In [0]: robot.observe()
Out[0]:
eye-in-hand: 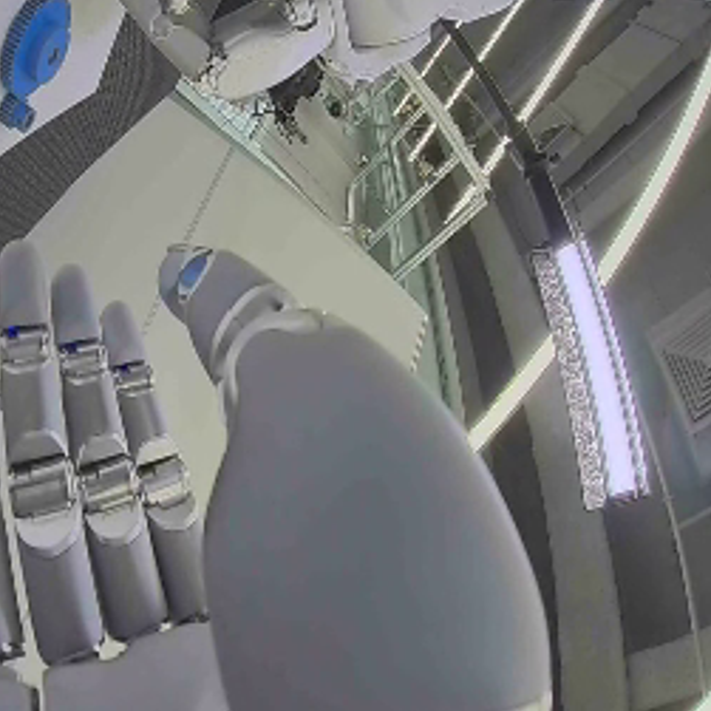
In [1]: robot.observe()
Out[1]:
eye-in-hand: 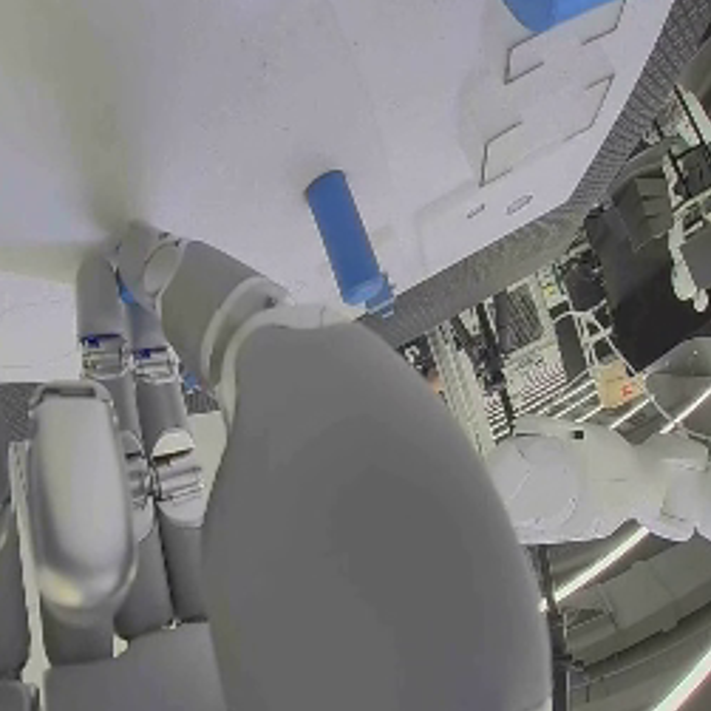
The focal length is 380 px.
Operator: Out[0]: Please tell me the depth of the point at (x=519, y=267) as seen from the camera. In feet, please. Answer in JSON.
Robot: {"value_ft": 8.3}
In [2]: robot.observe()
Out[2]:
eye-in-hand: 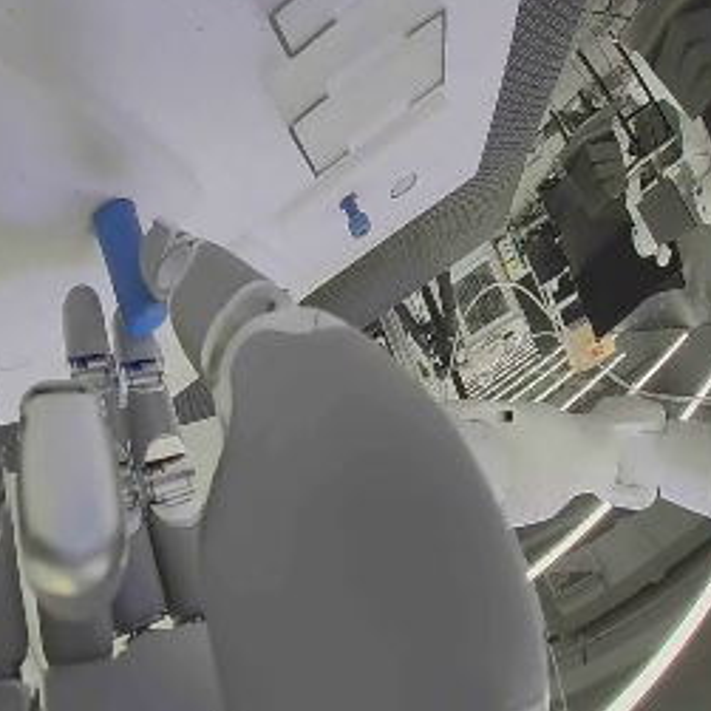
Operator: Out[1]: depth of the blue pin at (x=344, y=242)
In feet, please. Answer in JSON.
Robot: {"value_ft": 0.4}
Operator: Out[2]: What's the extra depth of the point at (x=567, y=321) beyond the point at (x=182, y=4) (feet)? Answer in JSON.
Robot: {"value_ft": 10.3}
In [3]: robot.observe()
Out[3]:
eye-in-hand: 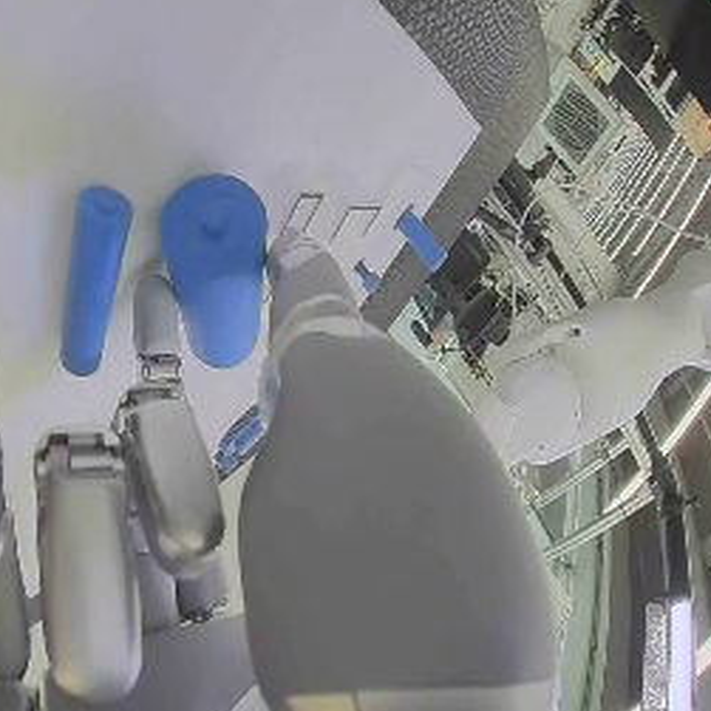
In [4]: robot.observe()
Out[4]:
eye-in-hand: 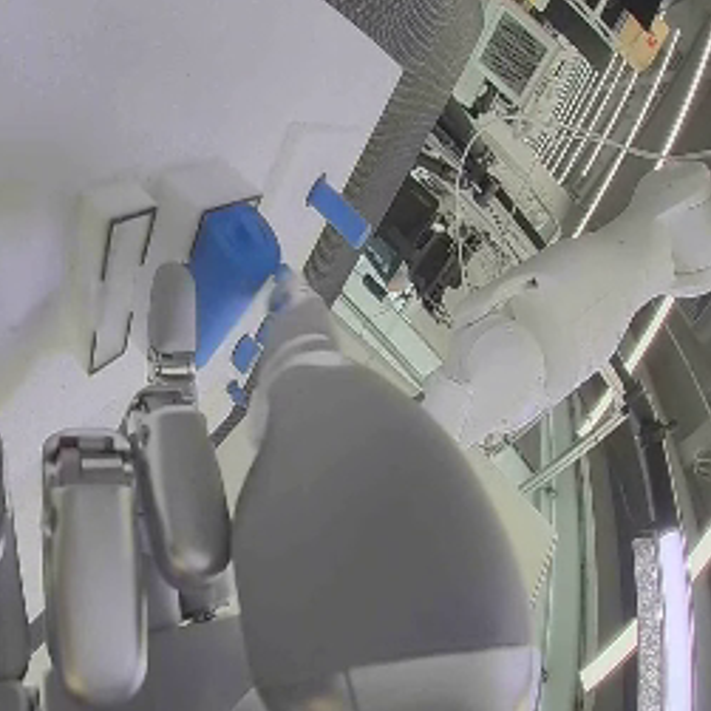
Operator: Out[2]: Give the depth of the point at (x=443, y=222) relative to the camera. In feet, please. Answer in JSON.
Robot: {"value_ft": 1.4}
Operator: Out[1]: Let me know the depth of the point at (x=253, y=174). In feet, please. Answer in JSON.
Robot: {"value_ft": 0.4}
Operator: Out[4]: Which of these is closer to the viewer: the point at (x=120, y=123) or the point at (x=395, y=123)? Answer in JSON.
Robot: {"value": "point at (x=120, y=123)"}
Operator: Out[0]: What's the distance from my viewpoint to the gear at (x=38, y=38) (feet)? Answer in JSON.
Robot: {"value_ft": 0.5}
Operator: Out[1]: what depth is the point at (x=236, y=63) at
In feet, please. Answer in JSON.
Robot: {"value_ft": 0.3}
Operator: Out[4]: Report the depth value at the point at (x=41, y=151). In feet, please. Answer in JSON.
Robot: {"value_ft": 0.2}
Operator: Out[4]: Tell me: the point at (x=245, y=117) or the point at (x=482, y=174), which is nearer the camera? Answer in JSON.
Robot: {"value": "point at (x=245, y=117)"}
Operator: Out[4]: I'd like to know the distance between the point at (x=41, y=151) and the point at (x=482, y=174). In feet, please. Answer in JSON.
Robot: {"value_ft": 2.6}
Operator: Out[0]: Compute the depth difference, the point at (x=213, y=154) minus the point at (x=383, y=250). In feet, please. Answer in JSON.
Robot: {"value_ft": -5.5}
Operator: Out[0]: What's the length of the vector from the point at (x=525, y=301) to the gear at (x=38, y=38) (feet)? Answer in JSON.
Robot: {"value_ft": 8.6}
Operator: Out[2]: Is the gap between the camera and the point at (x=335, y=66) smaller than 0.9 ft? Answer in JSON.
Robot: {"value": true}
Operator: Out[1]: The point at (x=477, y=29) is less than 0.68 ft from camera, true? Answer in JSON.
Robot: {"value": true}
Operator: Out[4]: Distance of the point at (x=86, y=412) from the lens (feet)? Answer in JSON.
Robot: {"value_ft": 0.5}
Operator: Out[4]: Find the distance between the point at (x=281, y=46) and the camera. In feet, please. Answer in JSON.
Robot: {"value_ft": 0.4}
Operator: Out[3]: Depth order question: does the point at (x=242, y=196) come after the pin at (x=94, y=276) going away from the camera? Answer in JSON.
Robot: {"value": true}
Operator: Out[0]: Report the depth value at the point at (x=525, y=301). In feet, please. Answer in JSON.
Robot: {"value_ft": 7.9}
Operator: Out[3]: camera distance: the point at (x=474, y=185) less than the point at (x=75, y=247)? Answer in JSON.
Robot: {"value": false}
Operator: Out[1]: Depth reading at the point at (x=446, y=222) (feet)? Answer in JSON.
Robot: {"value_ft": 0.9}
